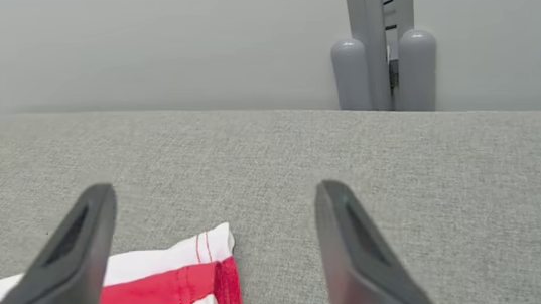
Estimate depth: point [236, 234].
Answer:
approximately 26.5 centimeters
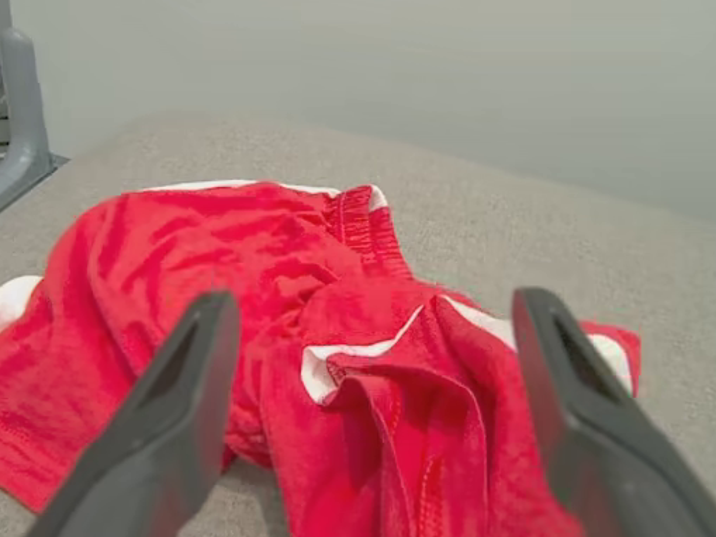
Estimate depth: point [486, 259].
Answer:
approximately 38.2 centimeters
